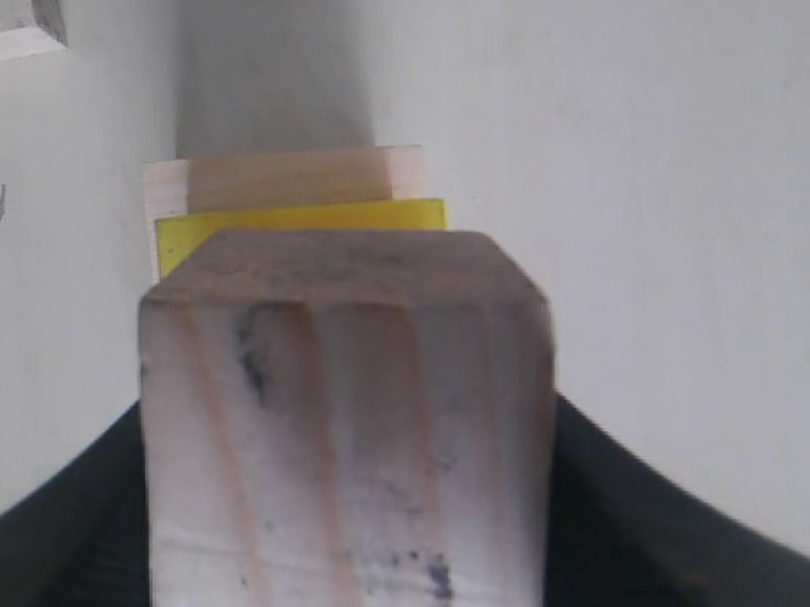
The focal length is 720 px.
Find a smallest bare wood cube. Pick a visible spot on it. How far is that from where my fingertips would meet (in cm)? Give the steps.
Where the fingertips would meet: at (348, 431), depth ≈ 12.0 cm
Smallest bare wood cube: at (348, 395), depth ≈ 7.6 cm
Forward = object depth − fingertip depth = 7.6 − 12.0 = -4.4 cm
Right of the fingertips ≈ -0.1 cm
Down from the fingertips ≈ -1.6 cm
Distance = √(forward² + right² + down²) = √((-4.4)² + (-0.1)² + (-1.6)²) = 4.7 cm
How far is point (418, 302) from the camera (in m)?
0.08
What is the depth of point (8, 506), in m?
0.29
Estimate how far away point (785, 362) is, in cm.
32.4
